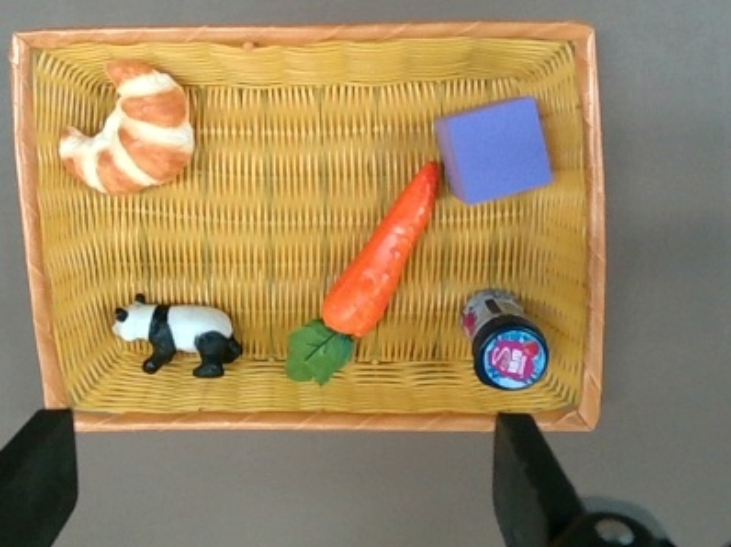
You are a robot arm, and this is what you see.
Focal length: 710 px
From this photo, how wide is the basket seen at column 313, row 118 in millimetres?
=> Roughly 277 mm.
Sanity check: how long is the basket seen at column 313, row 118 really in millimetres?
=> Roughly 396 mm.
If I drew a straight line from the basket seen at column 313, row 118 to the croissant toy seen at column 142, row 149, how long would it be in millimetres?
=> Roughly 128 mm.
